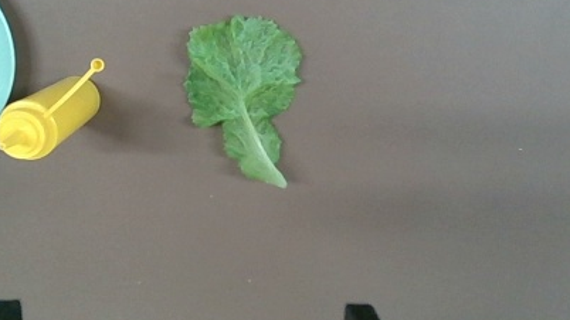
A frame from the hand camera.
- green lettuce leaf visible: Yes
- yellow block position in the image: Yellow block not visible
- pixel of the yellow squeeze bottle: column 50, row 118
